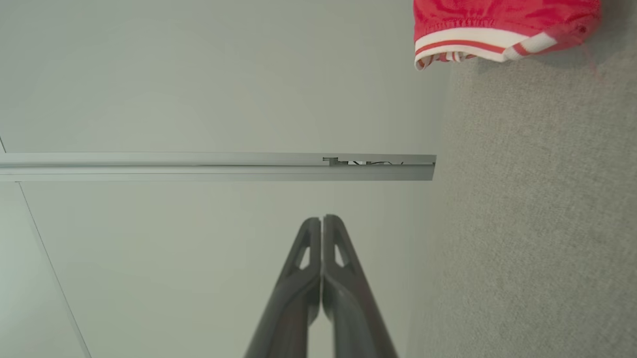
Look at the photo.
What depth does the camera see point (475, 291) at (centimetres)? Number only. 26.2
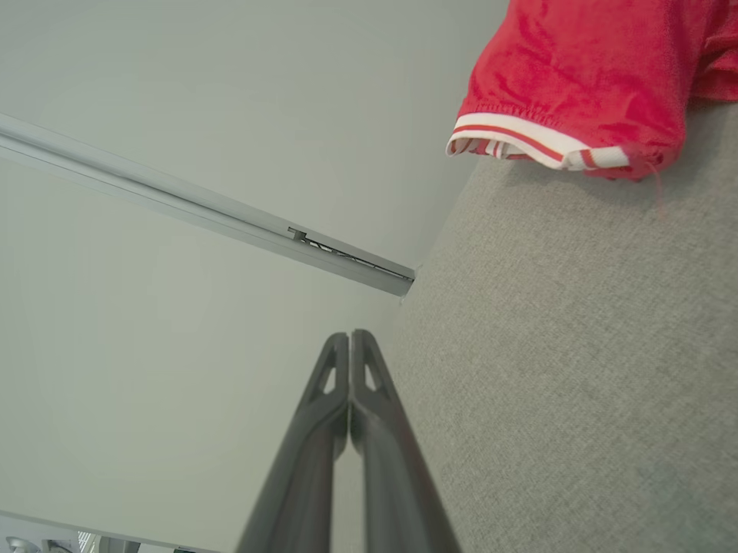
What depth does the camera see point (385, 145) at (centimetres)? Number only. 66.6
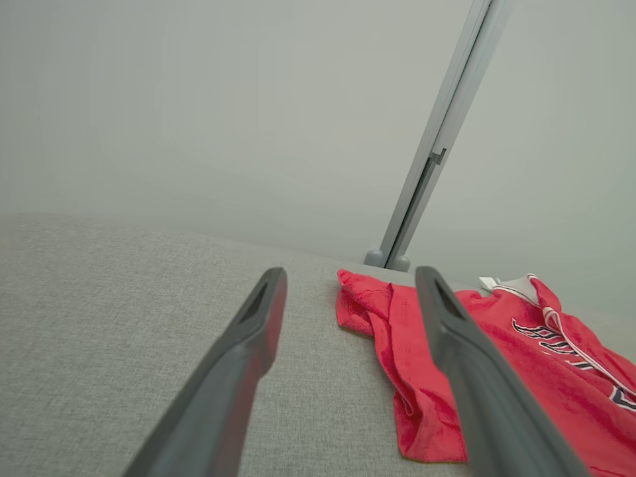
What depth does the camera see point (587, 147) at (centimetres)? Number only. 64.7
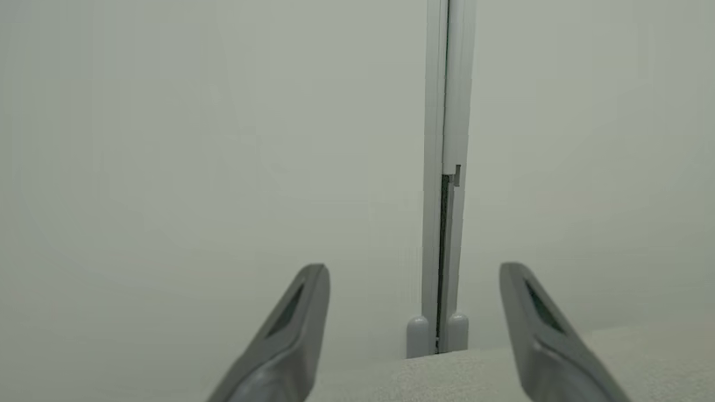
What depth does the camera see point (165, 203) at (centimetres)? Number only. 62.8
